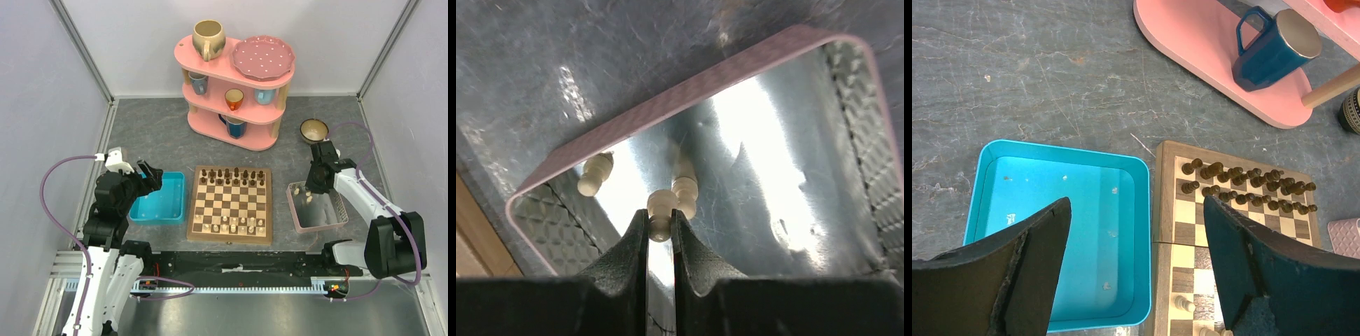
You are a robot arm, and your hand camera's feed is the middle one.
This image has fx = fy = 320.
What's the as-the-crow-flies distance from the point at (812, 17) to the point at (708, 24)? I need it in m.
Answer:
0.050
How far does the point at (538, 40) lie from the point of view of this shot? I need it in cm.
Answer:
16.3
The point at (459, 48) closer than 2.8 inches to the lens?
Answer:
No
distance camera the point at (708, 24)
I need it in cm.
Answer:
15.9
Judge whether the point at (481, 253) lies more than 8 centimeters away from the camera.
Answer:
Yes
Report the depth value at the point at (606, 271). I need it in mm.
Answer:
79
